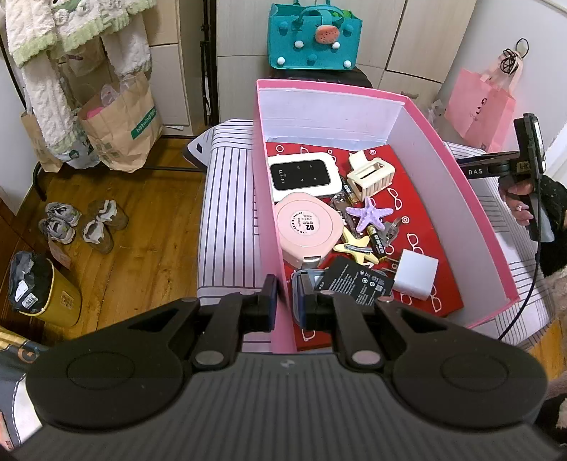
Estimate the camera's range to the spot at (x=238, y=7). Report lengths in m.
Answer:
0.681 m.
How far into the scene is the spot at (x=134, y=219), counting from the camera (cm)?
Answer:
103.4 cm.
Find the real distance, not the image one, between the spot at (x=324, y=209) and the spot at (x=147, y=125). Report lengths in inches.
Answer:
38.1 in.
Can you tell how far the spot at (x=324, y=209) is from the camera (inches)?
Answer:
10.9 in.
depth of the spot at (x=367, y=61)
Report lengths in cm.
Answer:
91.7 cm.
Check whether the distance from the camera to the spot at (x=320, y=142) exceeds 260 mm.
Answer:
Yes.
